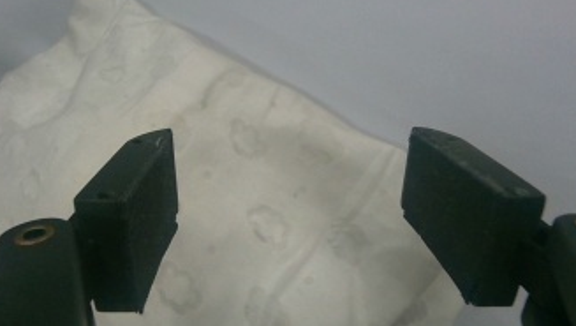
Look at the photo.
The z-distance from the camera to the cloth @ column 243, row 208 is 0.164m.
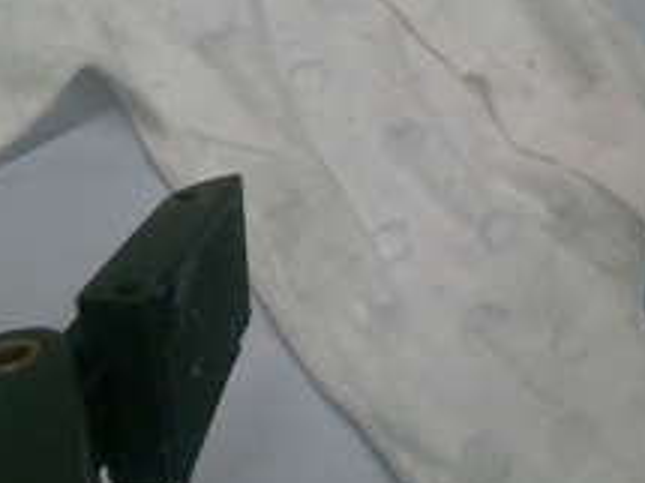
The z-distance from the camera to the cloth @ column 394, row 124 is 0.221m.
